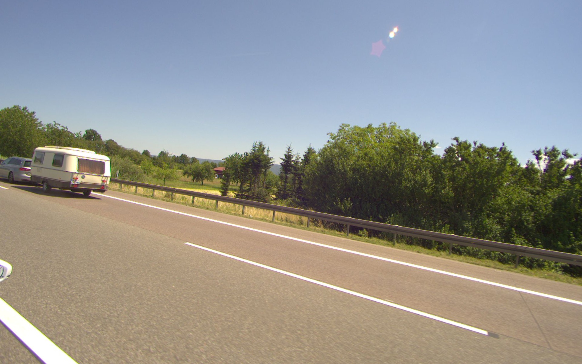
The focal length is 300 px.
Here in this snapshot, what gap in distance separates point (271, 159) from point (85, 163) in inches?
878

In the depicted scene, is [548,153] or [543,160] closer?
[548,153]

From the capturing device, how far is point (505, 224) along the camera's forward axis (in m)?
13.2

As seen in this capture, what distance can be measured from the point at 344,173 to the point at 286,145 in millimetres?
24099

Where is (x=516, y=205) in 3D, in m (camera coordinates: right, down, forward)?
(9.84, 0.67, 13.15)

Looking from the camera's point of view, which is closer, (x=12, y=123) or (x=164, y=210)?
(x=164, y=210)

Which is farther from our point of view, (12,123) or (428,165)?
(12,123)

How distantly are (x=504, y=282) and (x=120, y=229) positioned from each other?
392 inches

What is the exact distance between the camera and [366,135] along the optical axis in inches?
1550

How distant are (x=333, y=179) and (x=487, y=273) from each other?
9661 millimetres

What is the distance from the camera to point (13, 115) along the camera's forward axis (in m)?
44.9

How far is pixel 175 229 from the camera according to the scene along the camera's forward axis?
8.95 meters

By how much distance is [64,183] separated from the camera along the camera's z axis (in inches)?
503

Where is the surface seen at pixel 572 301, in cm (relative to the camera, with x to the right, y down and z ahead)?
(635, 242, 679)

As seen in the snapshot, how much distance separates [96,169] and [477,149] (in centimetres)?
1795

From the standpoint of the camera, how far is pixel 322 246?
9411 millimetres

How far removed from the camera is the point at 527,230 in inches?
508

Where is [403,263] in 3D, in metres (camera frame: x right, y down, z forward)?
(3.23, 2.06, 8.74)

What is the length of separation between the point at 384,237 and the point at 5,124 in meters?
57.0

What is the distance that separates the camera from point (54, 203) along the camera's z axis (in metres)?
11.0

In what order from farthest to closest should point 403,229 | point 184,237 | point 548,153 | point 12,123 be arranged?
point 12,123
point 548,153
point 403,229
point 184,237

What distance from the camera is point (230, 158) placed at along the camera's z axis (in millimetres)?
62698

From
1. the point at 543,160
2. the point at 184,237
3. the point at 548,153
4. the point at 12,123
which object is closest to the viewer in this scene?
the point at 184,237
